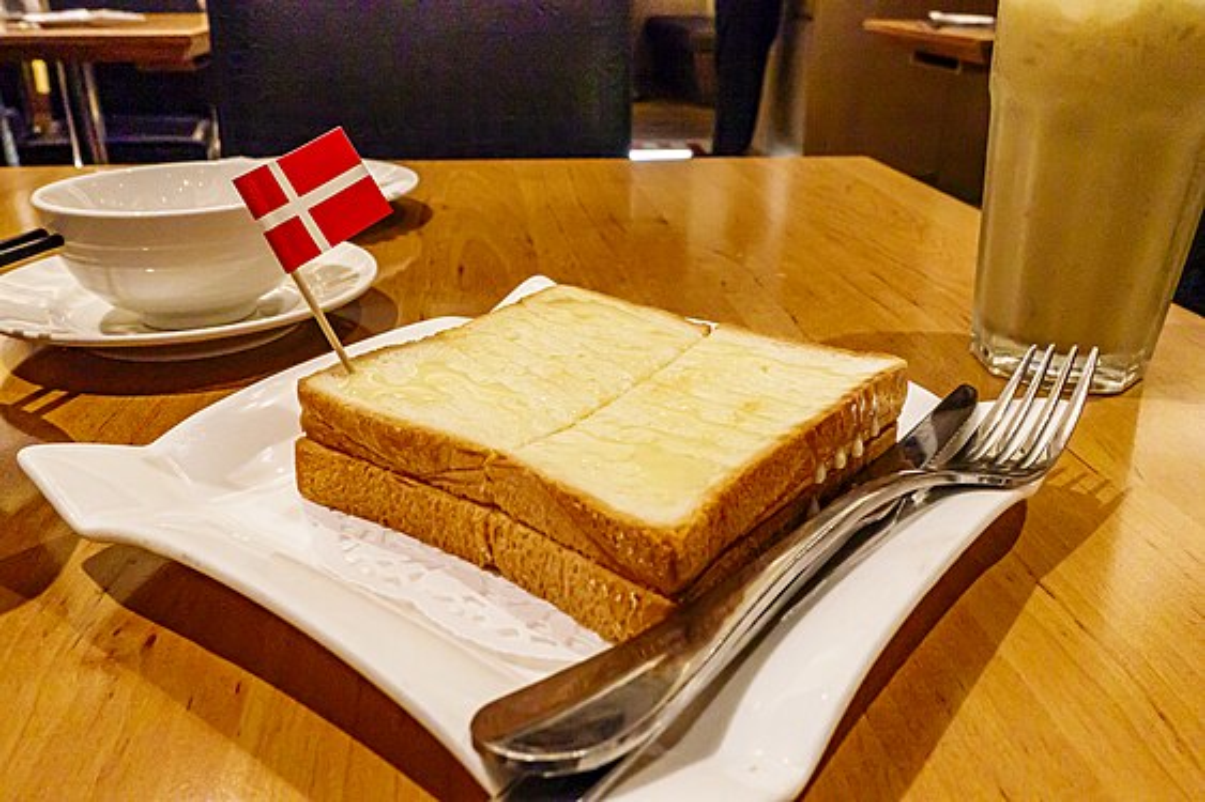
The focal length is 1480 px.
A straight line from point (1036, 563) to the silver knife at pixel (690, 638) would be 12 centimetres long.
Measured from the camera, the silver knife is 32 centimetres away.
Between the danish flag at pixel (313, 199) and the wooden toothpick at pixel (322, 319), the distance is 4 centimetres.
